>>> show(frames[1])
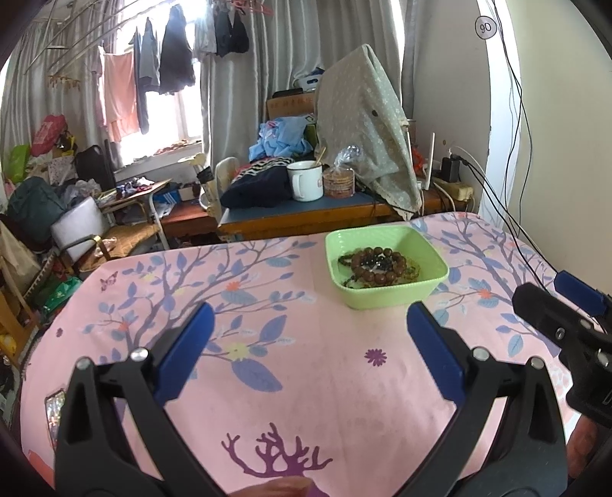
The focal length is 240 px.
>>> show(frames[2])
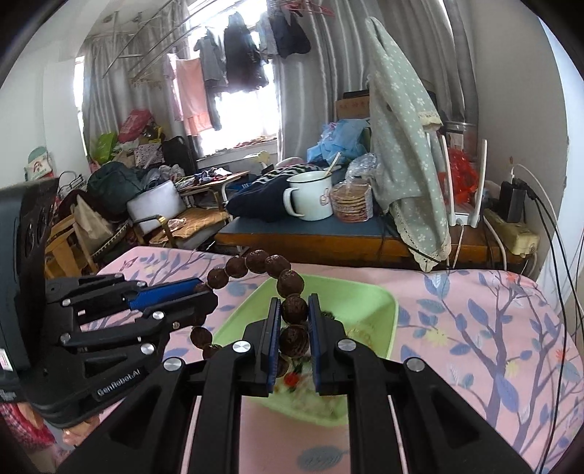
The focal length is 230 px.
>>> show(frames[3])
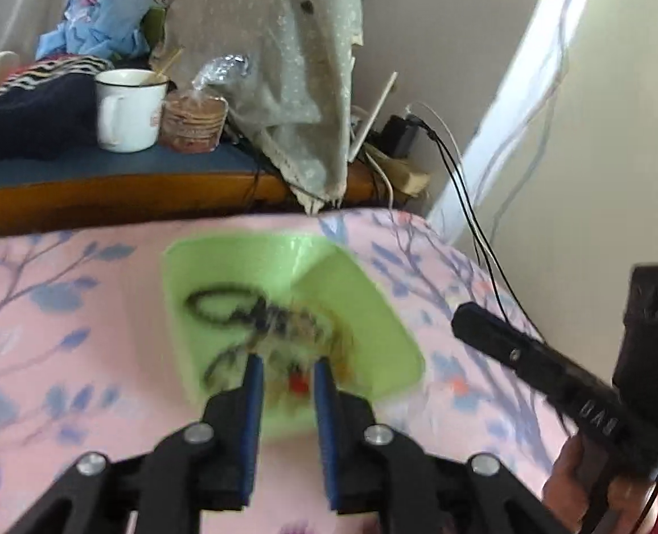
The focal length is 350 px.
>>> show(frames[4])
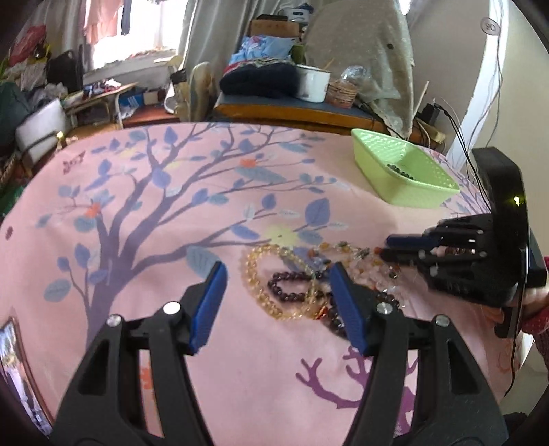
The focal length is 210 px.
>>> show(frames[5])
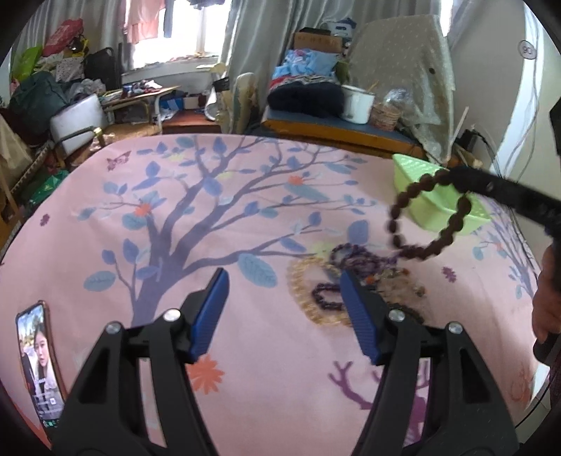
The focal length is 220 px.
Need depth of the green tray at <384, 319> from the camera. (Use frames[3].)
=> 0.289 m.
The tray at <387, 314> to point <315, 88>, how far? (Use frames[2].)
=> 1.507 m.
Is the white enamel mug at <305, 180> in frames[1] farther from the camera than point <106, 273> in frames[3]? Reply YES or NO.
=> YES.
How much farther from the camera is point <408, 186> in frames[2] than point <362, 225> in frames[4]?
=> 0.070 m.
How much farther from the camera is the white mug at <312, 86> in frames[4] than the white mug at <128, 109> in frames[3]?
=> 0.119 m.
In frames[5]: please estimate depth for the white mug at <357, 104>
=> 0.435 m.
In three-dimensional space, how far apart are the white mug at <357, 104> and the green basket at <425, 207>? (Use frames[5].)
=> 0.318 m.
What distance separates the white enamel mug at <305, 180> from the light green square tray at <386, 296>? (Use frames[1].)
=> 0.349 m.
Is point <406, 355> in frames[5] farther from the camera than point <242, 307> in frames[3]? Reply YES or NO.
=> NO.
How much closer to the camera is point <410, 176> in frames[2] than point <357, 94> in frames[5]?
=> 0.126 m.
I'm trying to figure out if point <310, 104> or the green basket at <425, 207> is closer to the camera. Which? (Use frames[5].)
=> The green basket at <425, 207>.
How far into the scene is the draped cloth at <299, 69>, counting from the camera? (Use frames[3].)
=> 0.366 m.
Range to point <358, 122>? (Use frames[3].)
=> 0.527 m.
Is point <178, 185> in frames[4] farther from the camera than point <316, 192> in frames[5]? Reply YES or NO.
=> NO.
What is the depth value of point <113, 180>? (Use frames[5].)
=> 0.275 m.
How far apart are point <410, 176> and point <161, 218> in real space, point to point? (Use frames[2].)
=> 1.371 m.
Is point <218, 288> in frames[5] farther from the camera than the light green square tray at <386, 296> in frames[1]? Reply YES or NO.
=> NO.
